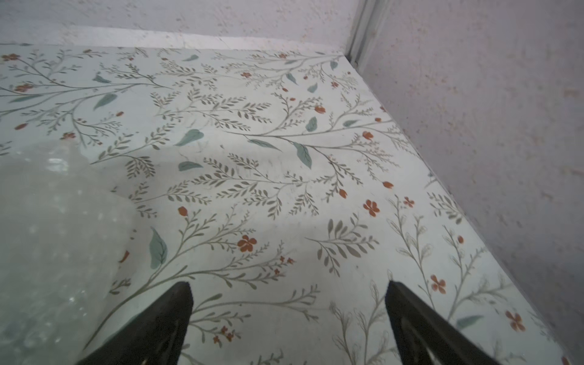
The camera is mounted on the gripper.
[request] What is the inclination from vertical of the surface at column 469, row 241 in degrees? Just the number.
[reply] 90
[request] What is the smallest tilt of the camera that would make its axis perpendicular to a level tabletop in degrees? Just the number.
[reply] 36
